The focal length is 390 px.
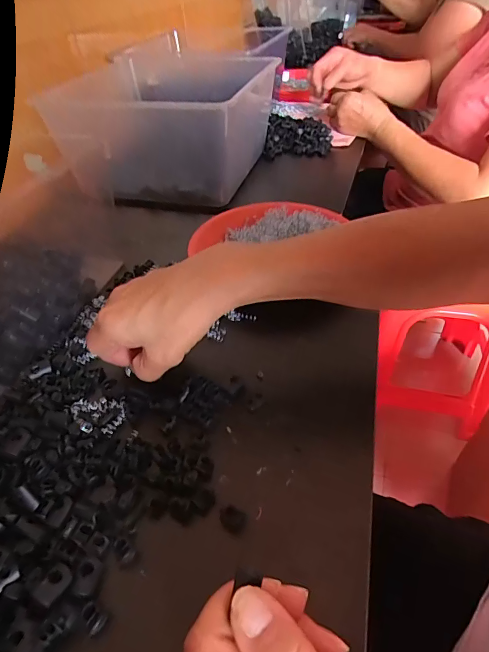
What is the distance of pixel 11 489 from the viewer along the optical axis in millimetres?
262

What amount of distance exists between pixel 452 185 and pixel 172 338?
0.58 metres

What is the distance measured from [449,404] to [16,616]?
1.06 m

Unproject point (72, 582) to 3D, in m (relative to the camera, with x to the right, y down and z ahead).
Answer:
(-0.098, 0.146, 0.223)

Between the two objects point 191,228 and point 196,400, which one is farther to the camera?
point 191,228

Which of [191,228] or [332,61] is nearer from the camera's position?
[191,228]

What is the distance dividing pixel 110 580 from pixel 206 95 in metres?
0.83

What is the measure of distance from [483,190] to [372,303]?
1.548 ft

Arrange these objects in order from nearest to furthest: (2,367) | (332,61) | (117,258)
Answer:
(2,367) < (117,258) < (332,61)

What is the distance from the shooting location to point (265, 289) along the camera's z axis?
0.27 m

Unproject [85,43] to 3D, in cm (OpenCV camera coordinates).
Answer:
(-47.1, -83.8, 116.3)

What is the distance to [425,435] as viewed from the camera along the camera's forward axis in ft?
3.46

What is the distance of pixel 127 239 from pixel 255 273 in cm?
31.5

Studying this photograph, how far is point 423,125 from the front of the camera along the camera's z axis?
1.25m

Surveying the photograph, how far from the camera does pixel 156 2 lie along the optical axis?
1.09 m

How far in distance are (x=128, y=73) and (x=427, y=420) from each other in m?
1.07

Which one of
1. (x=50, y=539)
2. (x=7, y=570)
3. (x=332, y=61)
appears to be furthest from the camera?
(x=332, y=61)

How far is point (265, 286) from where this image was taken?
0.27m

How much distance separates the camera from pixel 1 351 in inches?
14.19

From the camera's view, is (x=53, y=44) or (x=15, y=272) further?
(x=53, y=44)

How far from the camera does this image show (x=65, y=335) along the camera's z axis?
0.38m

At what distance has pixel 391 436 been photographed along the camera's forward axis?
106.2 cm

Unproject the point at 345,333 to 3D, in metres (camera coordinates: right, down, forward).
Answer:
(0.100, 0.008, 0.388)
